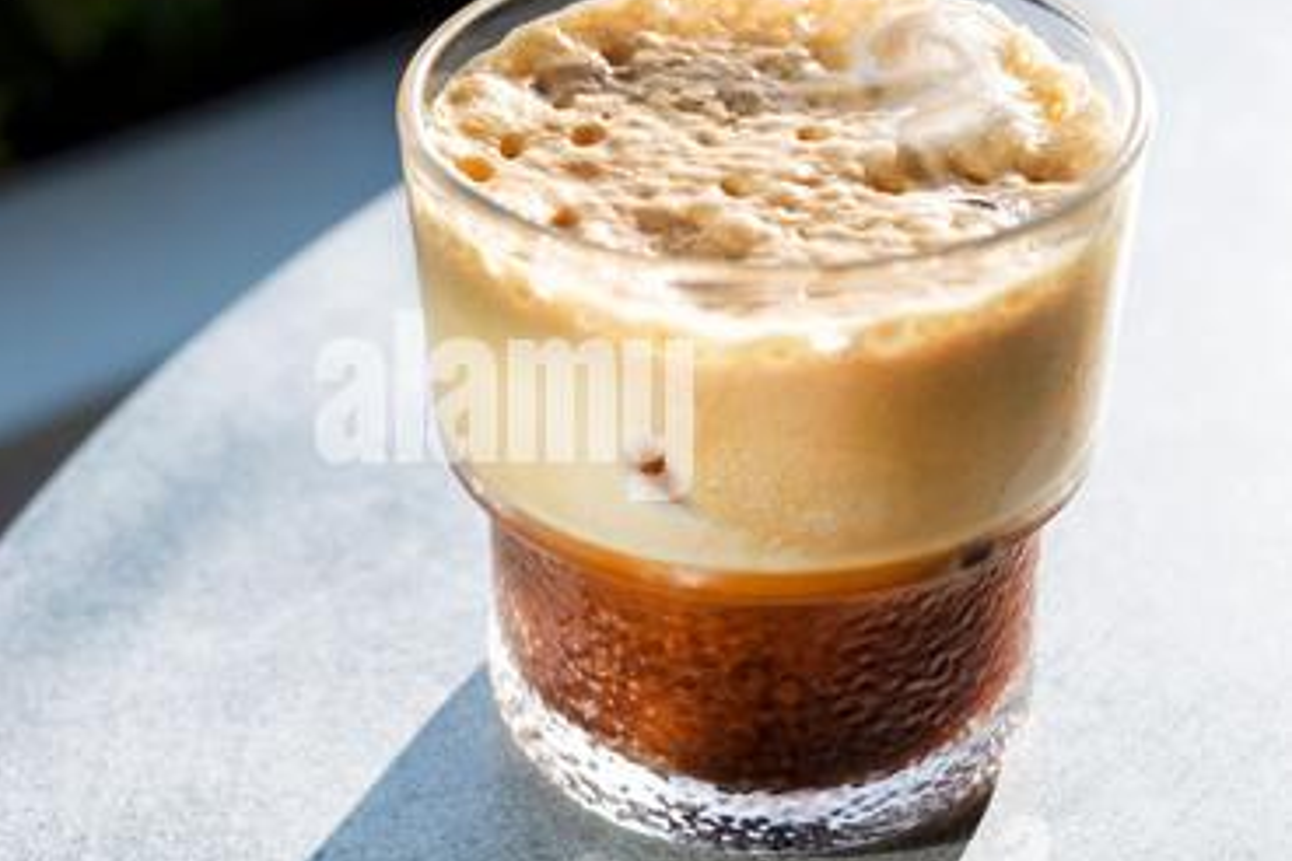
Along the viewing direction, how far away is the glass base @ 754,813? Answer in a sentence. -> The camera sees the glass base @ 754,813 at a depth of 436 mm.
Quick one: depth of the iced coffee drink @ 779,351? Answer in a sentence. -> Relative to the camera, the iced coffee drink @ 779,351 sits at a depth of 395 mm.
